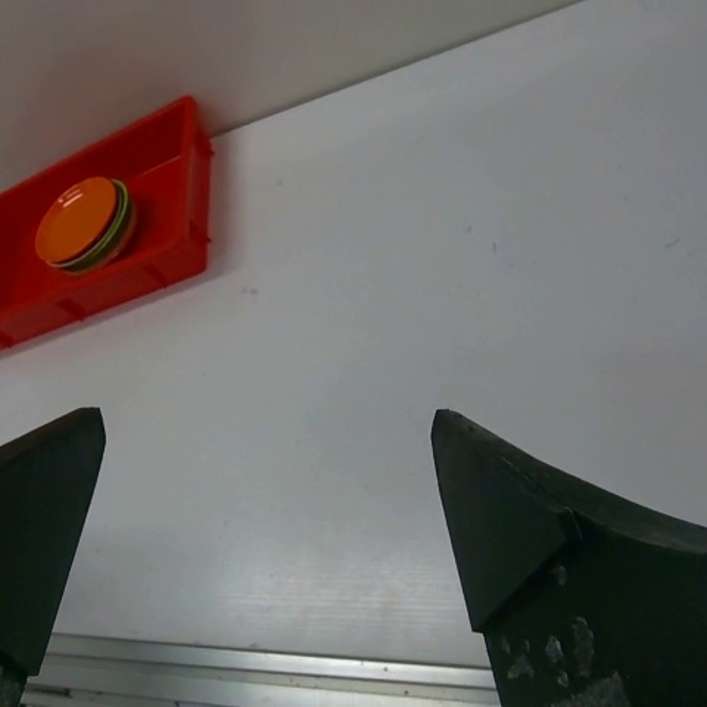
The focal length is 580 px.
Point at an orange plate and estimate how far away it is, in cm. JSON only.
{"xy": [78, 214], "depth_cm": 84.0}
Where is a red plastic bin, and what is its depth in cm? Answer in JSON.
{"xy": [0, 287], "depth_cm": 92.8}
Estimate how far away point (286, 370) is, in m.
0.62
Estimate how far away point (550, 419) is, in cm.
46.9
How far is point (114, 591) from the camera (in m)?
0.59
